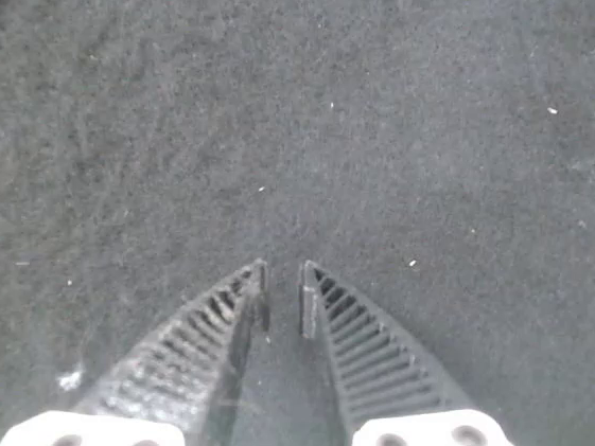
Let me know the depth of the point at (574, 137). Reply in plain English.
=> About 14.2cm.
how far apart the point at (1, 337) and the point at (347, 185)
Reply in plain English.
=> Just about 12.0cm.
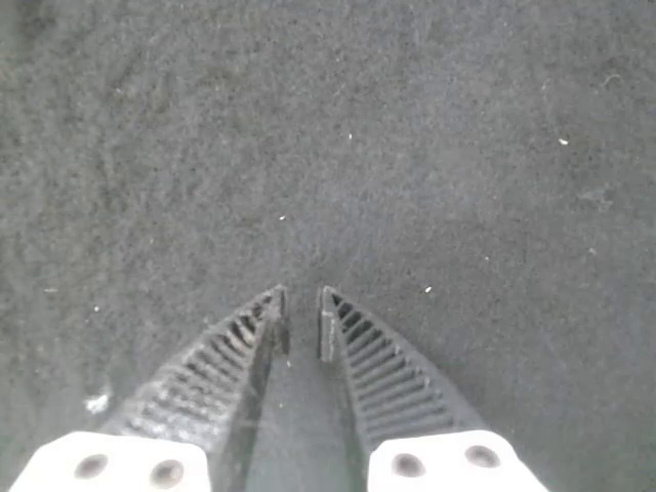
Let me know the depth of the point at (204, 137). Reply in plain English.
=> About 15.4cm.
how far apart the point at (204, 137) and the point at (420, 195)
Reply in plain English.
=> Just about 7.3cm.
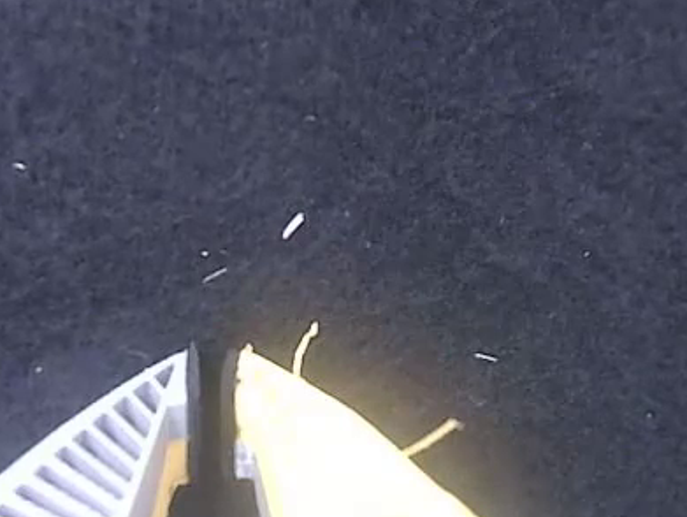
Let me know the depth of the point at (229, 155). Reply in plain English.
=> About 13.3cm.
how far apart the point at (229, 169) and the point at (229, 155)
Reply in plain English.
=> Just about 0.2cm.
